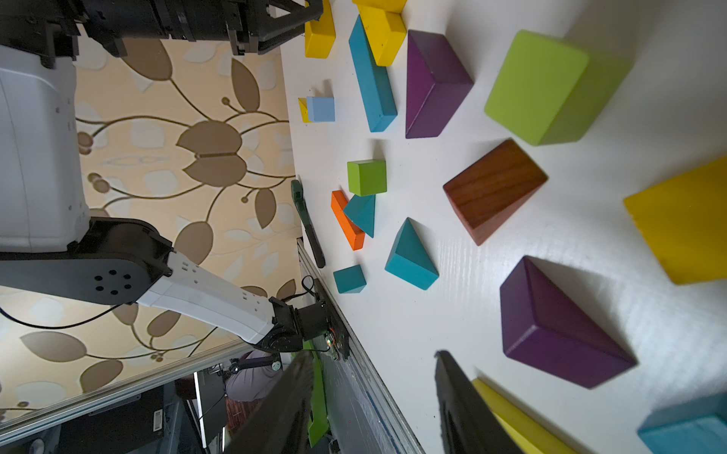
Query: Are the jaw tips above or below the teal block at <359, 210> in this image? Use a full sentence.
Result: In the image, the jaw tips are below the teal block at <359, 210>.
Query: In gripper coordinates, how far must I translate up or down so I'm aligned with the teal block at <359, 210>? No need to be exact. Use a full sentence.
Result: The gripper's vertical error to the teal block at <359, 210>, expressed in its own frame, is 1 inch down.
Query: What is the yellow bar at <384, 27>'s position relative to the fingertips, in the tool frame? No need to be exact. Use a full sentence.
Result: The TCP reaches the yellow bar at <384, 27> after a tool-frame translation of 0 inches right, 5 inches up and 7 inches forward.
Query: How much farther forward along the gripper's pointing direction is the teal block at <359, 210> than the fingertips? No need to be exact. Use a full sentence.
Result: Along where the gripper points, the separation between its tips and the teal block at <359, 210> is 8 inches.
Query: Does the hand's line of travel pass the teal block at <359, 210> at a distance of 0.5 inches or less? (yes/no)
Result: no
